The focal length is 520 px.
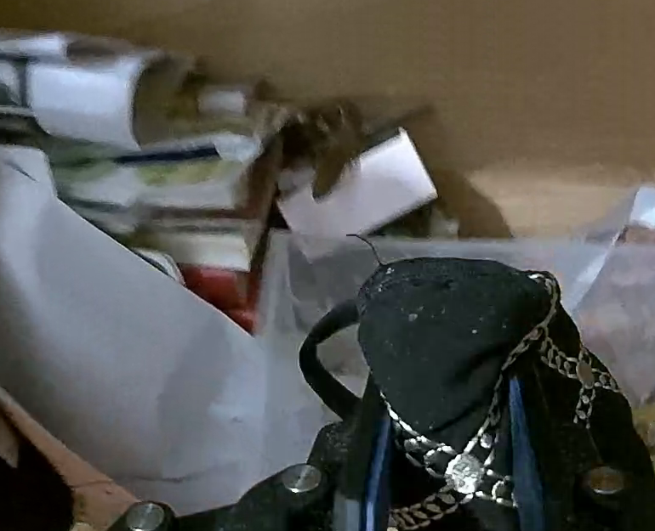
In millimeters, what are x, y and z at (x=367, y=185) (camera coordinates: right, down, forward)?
(19, -38, 247)

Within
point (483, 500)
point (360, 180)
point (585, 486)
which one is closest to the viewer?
point (585, 486)

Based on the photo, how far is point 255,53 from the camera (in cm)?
27.7

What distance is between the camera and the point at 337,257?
0.25 metres

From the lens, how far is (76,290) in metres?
0.19

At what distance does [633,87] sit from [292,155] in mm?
219

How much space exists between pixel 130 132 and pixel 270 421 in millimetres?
109

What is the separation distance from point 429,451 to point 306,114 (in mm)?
214

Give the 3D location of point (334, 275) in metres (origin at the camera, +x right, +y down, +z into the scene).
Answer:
(0.003, 0.005, 0.255)

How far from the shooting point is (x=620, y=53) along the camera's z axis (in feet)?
0.86

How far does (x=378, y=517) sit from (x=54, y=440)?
0.457 ft

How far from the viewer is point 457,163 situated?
31.8 centimetres

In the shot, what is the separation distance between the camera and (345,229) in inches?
10.03

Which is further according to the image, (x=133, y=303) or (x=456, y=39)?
(x=456, y=39)

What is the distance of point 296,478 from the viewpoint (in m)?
0.08

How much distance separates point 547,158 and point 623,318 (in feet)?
0.38

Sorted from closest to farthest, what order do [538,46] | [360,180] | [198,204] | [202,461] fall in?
[198,204]
[202,461]
[360,180]
[538,46]

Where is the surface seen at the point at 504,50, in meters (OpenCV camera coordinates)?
(0.097, -0.125, 0.270)

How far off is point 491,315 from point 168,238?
5.99 inches

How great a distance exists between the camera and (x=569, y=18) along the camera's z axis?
0.25m

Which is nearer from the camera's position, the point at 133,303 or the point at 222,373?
the point at 133,303

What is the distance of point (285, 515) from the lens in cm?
7.5

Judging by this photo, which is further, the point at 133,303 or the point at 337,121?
the point at 337,121
